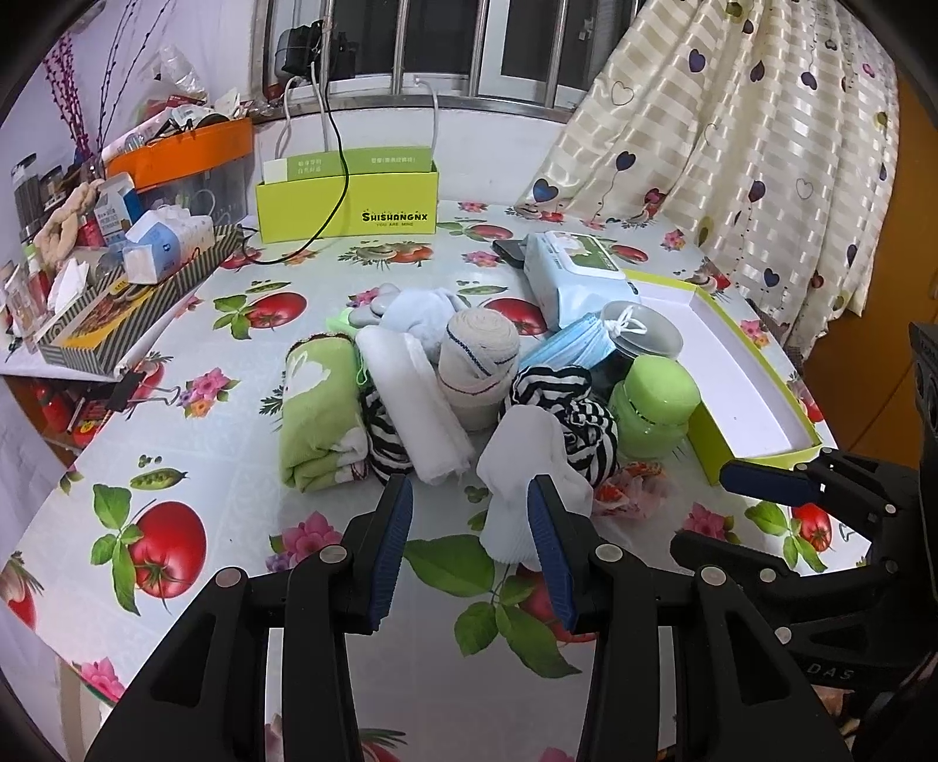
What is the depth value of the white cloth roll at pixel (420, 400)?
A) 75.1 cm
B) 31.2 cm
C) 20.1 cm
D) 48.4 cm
C) 20.1 cm

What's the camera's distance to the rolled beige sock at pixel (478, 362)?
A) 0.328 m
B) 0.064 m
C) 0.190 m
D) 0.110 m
C) 0.190 m

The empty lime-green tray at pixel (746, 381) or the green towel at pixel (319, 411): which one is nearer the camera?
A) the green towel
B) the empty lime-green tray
A) the green towel

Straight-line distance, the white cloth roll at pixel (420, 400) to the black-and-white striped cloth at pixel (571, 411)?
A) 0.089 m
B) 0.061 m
A) 0.089 m

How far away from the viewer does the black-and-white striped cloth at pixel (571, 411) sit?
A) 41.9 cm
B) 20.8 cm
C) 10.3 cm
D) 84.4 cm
B) 20.8 cm

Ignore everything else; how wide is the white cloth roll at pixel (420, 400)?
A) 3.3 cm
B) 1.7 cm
A) 3.3 cm

